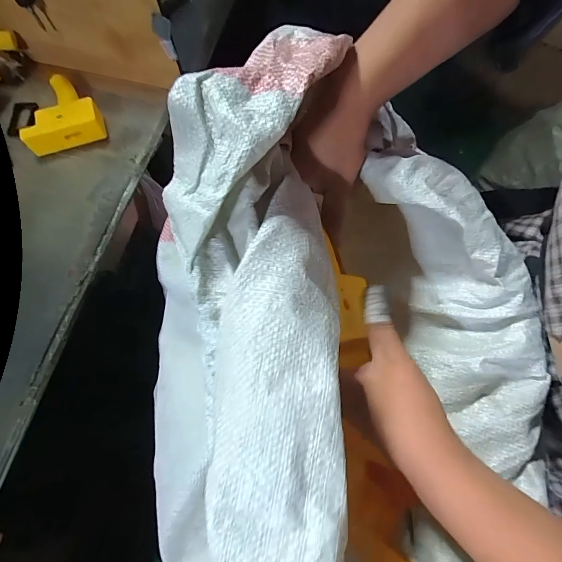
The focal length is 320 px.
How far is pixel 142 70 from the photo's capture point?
64.3cm

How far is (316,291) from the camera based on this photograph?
0.184 m

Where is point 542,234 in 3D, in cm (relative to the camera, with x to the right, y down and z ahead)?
(25.9, -4.6, 31.9)

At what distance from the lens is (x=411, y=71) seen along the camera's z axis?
26.0cm

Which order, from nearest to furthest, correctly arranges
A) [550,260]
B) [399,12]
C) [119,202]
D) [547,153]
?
[550,260] < [399,12] < [119,202] < [547,153]

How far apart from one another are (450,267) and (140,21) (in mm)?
640

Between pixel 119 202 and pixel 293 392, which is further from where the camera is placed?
pixel 119 202

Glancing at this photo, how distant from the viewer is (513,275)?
0.906ft

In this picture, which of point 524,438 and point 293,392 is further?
point 524,438

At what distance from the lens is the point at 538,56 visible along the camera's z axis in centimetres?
117.1

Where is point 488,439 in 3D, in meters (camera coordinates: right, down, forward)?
(0.160, 0.122, 0.249)

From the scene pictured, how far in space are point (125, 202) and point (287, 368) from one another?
519mm

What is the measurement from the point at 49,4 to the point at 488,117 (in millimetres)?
1513

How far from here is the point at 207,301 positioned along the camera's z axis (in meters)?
0.191

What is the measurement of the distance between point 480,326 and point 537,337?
0.041 meters

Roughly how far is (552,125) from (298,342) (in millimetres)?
1503

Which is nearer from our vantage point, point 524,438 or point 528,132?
point 524,438

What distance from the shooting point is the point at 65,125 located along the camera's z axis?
572 millimetres

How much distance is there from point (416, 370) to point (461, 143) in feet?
5.102

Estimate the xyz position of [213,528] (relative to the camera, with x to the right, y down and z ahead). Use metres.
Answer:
(-0.032, 0.119, 0.154)

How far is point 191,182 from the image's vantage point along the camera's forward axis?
7.55 inches

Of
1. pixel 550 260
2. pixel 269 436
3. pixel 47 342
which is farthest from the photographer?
pixel 47 342

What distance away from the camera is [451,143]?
4.739 ft
